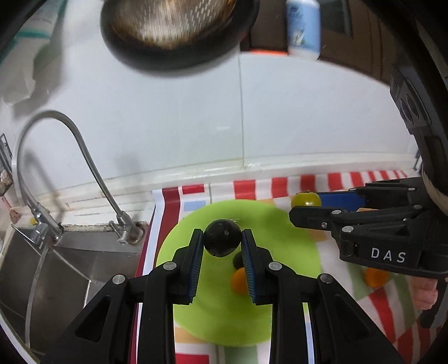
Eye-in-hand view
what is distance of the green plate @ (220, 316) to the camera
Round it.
I'd estimate 16 cm.
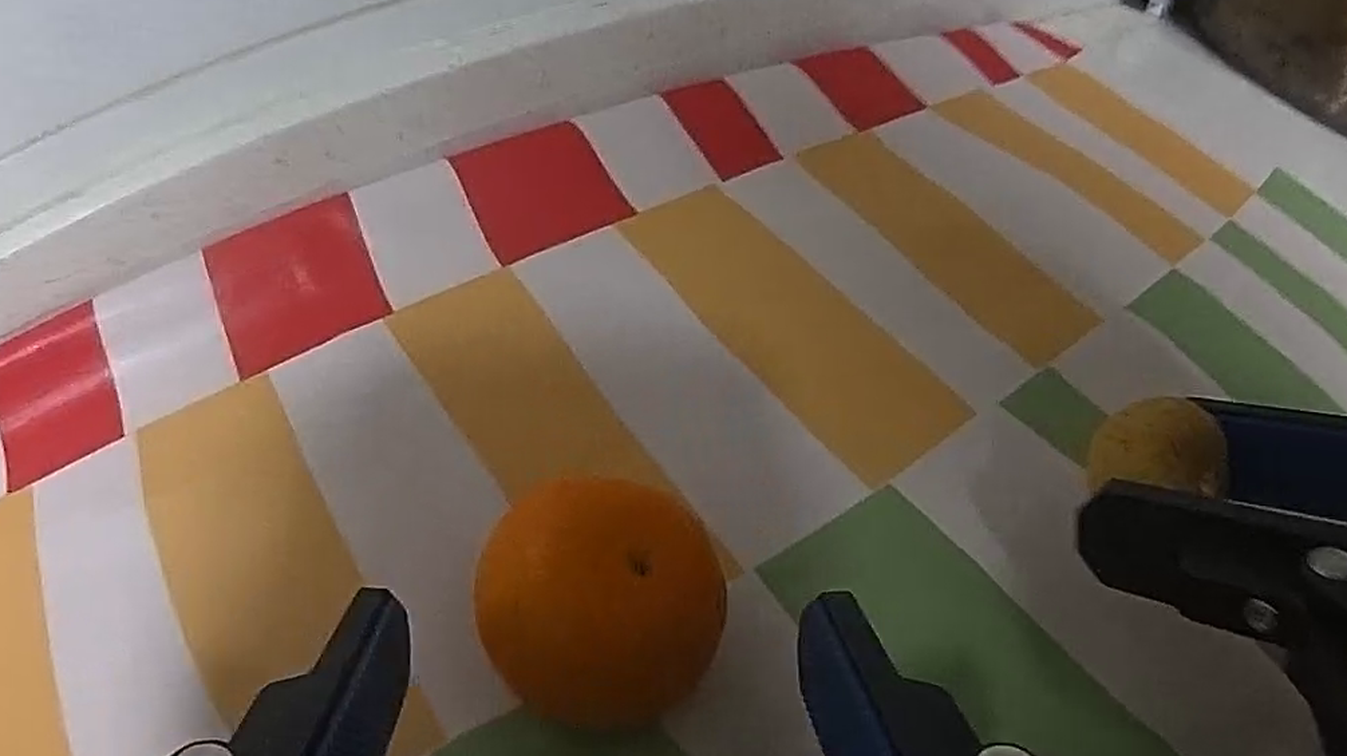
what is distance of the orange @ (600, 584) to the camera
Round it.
I'd estimate 12 cm.
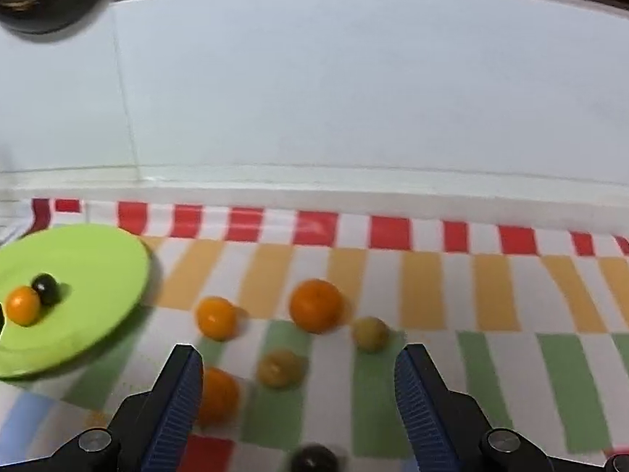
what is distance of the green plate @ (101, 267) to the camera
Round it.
I'd estimate 41 cm.
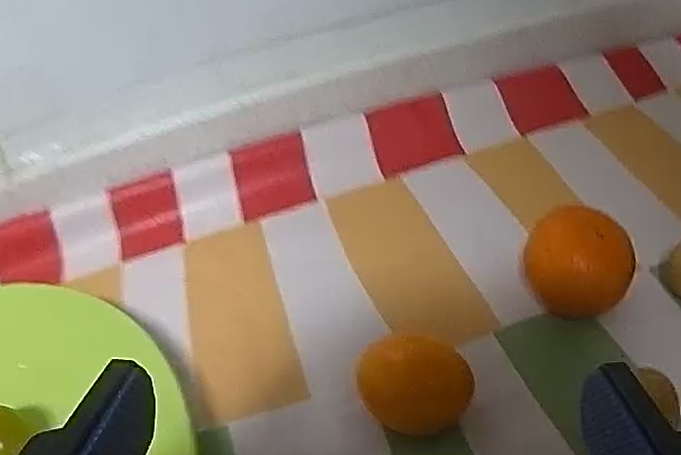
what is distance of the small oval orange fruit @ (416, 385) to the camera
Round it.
I'd estimate 18 cm.
